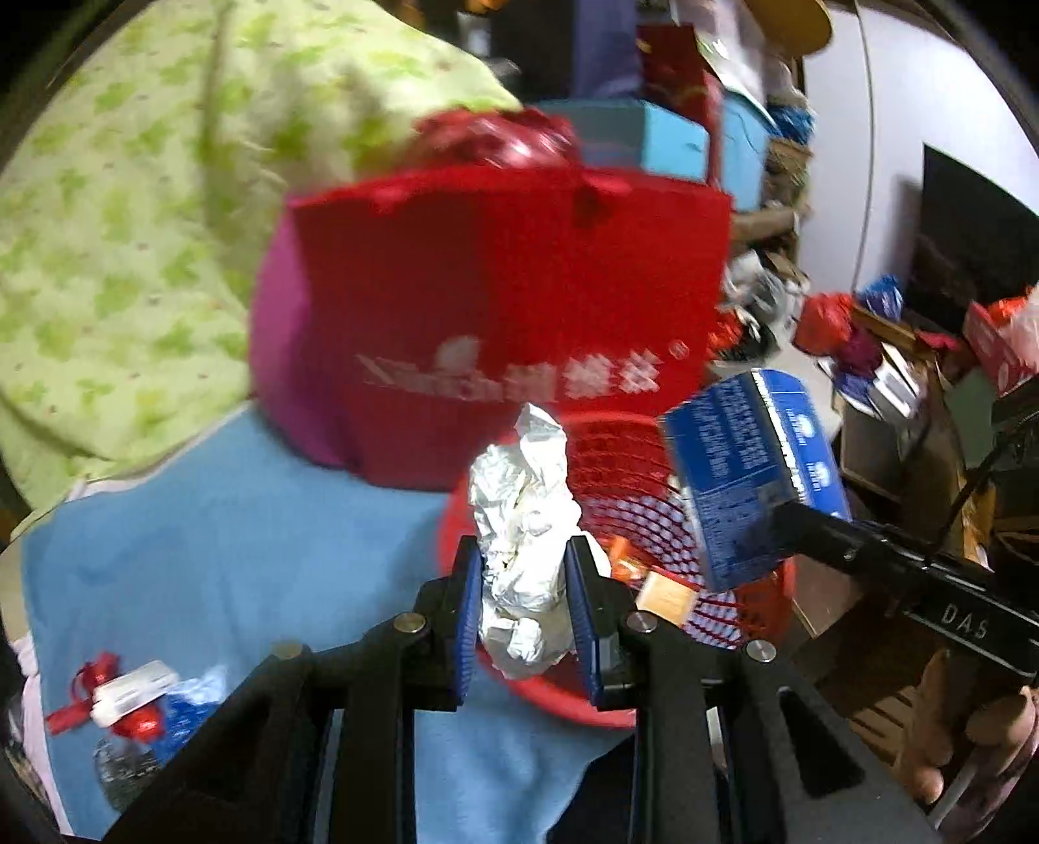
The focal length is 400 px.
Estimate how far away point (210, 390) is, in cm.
65.5
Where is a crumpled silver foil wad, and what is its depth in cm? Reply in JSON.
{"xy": [523, 552], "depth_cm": 11.0}
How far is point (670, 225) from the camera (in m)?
0.210
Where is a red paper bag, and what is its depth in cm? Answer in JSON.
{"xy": [513, 306], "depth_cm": 24.1}
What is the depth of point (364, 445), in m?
0.393
